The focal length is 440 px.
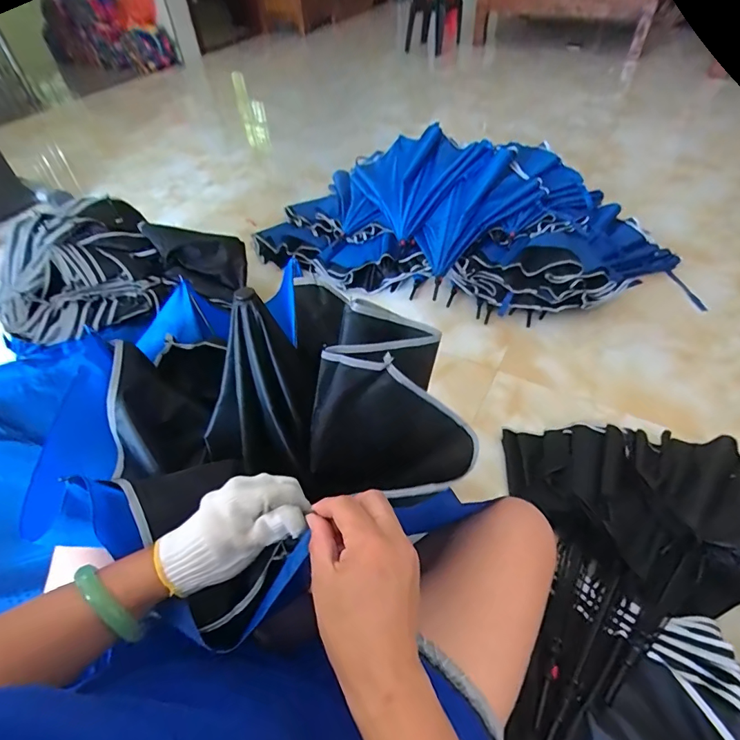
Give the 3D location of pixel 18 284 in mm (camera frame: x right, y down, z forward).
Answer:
(-898, -218, 1136)

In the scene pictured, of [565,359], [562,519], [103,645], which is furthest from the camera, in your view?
[565,359]

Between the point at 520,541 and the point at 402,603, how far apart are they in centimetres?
29.4

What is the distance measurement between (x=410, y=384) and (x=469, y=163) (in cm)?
128.3

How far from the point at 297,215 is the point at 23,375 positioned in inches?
40.44

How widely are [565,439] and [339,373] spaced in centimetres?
76.5

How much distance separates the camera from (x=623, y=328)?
1.306 m

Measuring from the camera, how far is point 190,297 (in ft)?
2.163

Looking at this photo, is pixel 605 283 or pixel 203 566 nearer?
pixel 203 566

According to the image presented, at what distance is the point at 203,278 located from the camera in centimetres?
127.6

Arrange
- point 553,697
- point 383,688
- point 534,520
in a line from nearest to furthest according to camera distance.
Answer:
1. point 383,688
2. point 534,520
3. point 553,697

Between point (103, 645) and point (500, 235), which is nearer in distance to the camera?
point (103, 645)

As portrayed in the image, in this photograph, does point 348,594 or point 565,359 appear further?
point 565,359

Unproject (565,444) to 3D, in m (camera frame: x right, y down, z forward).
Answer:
(0.441, 0.168, 1.003)

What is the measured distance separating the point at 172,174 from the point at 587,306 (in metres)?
1.861

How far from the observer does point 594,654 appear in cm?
68.8

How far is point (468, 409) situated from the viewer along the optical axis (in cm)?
115.3

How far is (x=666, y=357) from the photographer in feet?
4.048

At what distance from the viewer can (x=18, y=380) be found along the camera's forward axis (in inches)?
40.49

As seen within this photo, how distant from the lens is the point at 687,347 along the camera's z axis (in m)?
1.268

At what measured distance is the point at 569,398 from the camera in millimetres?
1171

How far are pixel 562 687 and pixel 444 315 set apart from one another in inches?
39.85

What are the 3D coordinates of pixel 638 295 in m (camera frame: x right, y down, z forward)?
(0.849, -0.236, 1.402)
